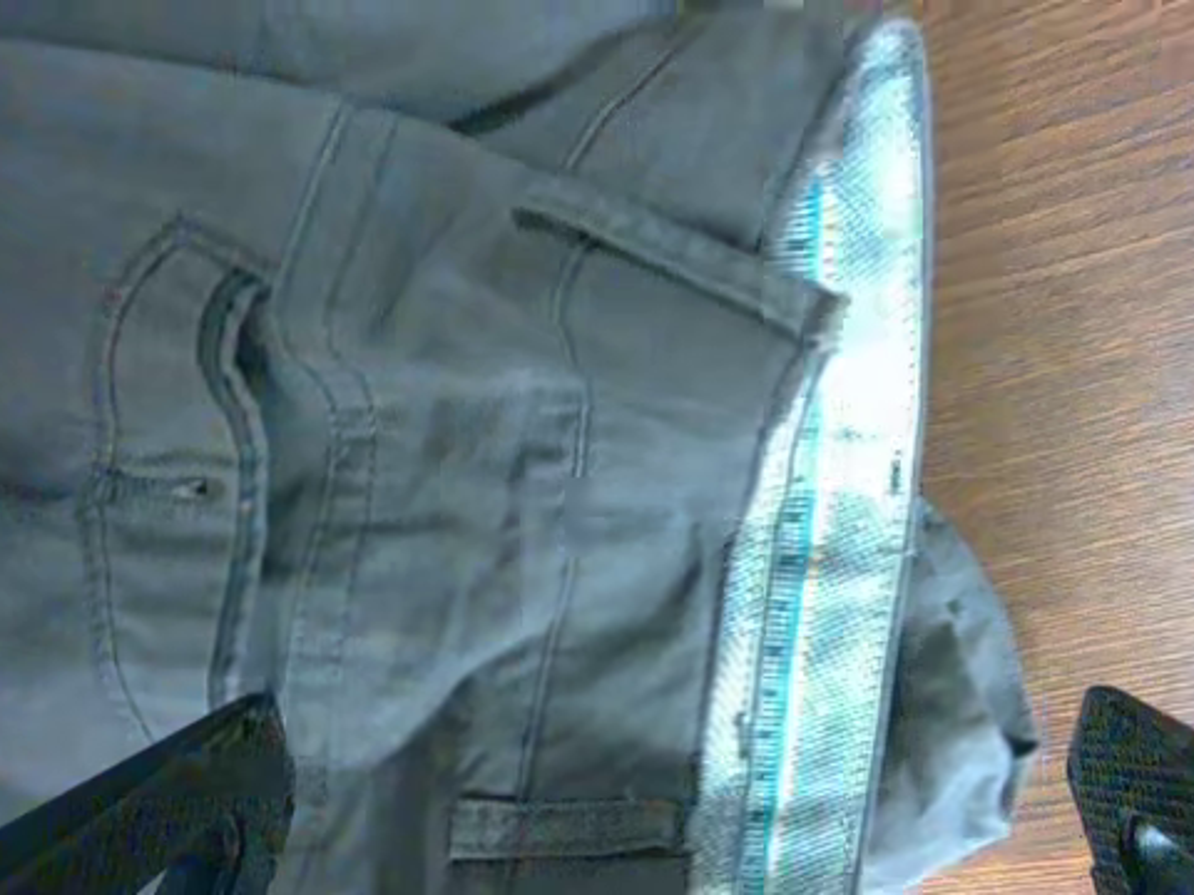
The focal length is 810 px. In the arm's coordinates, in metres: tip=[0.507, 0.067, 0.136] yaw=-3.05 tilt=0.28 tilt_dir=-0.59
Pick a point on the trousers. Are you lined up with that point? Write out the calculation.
Trousers: at (354, 336)
Where the gripper would land: (768, 500)
Gap right in the picture ≈ -0.101 m
Gap up in the picture ≈ 0.030 m
Picture right, in the arm's axes = (cos(yaw), sin(yaw)) = (cos(-3.05), sin(-3.05)) = (-0.996, -0.091)
Picture up, in the arm's axes = (-sin(yaw), cos(yaw)) = (0.091, -0.996)
Move = gap right · picture right + gap up · picture up = -0.101 · (-0.996, -0.091) + 0.030 · (0.091, -0.996) = (0.103, -0.021) m
Target = tip + move = (0.507, 0.067) + (0.103, -0.021) = (0.610, 0.046) m
Length of the move = √(0.103² + (-0.021)²) = 0.105 m
Lined up (within 0.02 m)? 0.105 ≥ 0.02, so no
